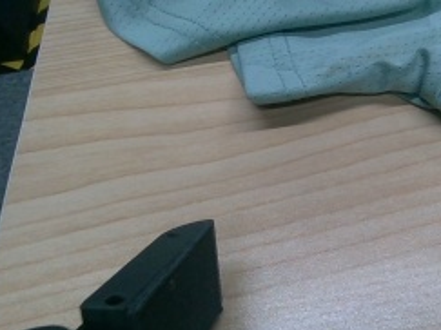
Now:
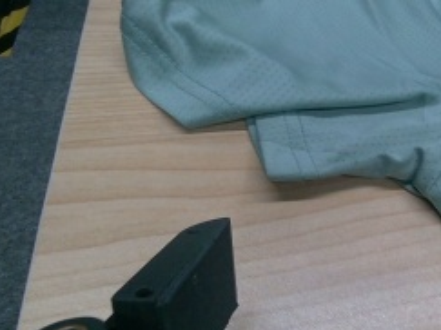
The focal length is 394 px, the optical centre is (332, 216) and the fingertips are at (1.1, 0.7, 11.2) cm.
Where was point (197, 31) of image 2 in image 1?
out of view
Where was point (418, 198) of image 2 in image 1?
[428, 112]
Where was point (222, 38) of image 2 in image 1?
out of view
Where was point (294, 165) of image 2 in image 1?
[279, 84]
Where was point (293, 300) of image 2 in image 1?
[284, 237]
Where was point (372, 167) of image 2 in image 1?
[369, 78]
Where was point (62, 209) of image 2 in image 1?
[33, 157]
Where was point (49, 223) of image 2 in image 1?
[19, 172]
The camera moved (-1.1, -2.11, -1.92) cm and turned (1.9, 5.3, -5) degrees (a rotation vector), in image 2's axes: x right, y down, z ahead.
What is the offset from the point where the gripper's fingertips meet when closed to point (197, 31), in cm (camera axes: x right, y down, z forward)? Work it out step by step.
In image 1: out of view, so can't triangulate
Depth by eye ≈ 16.5 cm
Right of the camera = (x - centre x) · depth / focal length = (197 - 332) · 16.5 / 394 = -5.7 cm
Down from the camera = (y - centre y) · depth / focal length = (31 - 216) · 16.5 / 394 = -7.7 cm
Offset = (right, down, depth) - fingertips = (-5.7, -7.7, 16.5) - (1.1, 0.7, 11.2) = (-6.8, -8.4, 5.3) cm
Would closing now pinch that exact spot? no
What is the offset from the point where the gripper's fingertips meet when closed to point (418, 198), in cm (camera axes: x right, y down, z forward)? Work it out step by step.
In image 1: (428, 112)
Lens distortion: small
Without the rotation = (428, 112) rotated by (-1.9, -5.3, 5) degrees = (397, 135)
Disparity in y = 135 - 198 = -63 px
Pixels from centre = 135 - 216 = -81 px
Depth = (focal length · move down - pixels from centre · move ahead) / disparity = (394 · (-2.11) - (-81) · (-1.92)) / (-63) = (-831.34 - 155.52) / (-63) = -986.86 / (-63) = 15.7 cm
Right of the camera = (x - centre x) · depth / focal length = (418 - 332) · 15.7 / 394 = 3.4 cm
Down from the camera = (y - centre y) · depth / focal length = (198 - 216) · 15.7 / 394 = -0.7 cm
Offset = (right, down, depth) - fingertips = (3.4, -0.7, 15.7) - (1.1, 0.7, 11.2) = (2.3, -1.4, 4.5) cm
Would closing now pinch that exact spot? no
